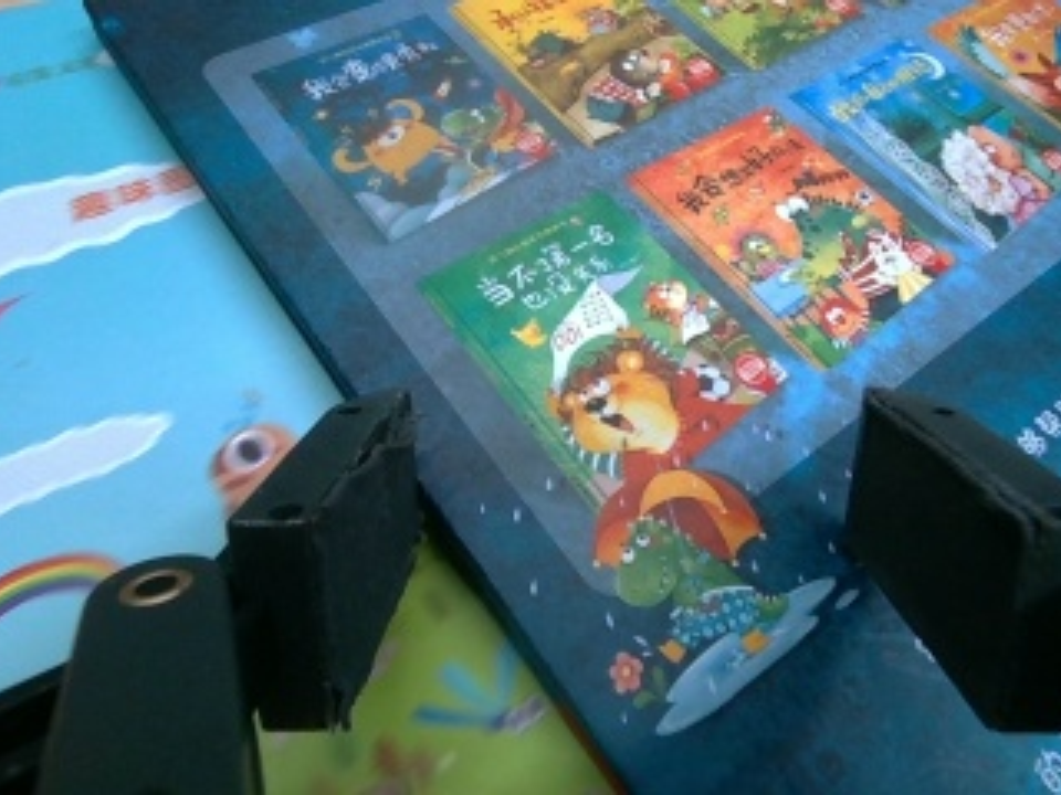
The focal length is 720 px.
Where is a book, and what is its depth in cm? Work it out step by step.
Location: (979, 163)
Edges: (851, 67), (1038, 209)
Size in the image = √((1038 − 851)² + (209 − 67)²) = 235 px
Physical size ≈ 5.1 cm
Depth = focal length × physical size / size in the image = 720 × 5.1 / 235 = 15.6 cm
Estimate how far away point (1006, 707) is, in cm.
6.4
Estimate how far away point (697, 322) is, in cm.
11.1
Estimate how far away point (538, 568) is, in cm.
8.9
